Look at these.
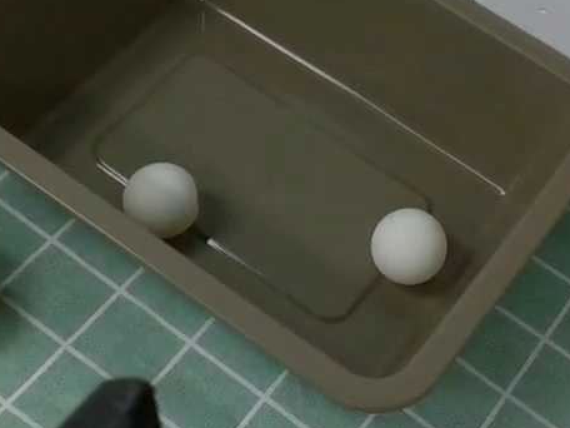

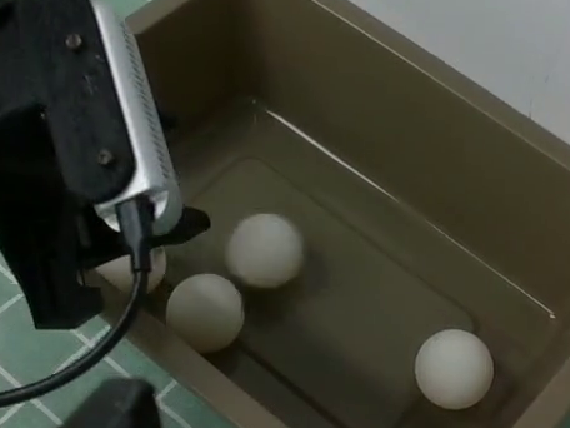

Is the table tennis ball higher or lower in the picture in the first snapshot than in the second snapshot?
Higher

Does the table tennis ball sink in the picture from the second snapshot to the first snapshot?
No

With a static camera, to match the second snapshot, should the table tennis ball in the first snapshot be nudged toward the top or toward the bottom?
Toward the bottom

